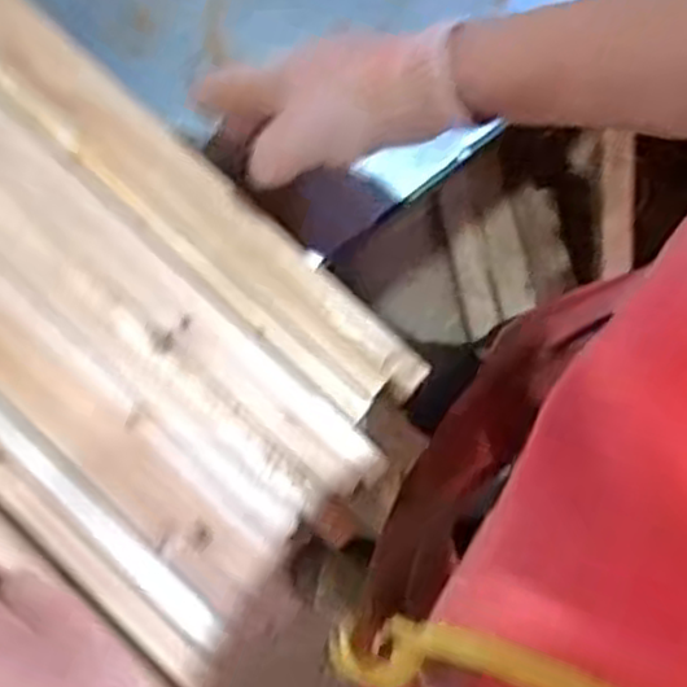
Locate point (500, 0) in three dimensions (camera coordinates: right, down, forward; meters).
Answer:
(0.112, -0.254, 0.706)

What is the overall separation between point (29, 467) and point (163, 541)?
0.09 m

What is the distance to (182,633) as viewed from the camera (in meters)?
0.50

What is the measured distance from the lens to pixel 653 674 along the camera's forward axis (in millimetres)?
208

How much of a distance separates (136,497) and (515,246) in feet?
3.23

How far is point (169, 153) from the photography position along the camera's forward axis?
1.850ft

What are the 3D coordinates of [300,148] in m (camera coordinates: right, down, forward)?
(-0.027, -0.108, 0.510)

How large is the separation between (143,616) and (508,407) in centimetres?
36.2

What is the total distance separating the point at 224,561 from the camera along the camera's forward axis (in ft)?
1.67

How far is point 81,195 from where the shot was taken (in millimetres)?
552

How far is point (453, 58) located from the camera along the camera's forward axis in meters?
0.47

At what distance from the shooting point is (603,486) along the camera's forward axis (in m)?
0.25

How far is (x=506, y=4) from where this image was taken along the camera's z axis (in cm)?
70.8

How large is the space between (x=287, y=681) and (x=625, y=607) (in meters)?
1.12

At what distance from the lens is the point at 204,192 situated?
1.831ft

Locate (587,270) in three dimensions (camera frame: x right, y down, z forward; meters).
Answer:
(0.386, -0.117, 1.559)
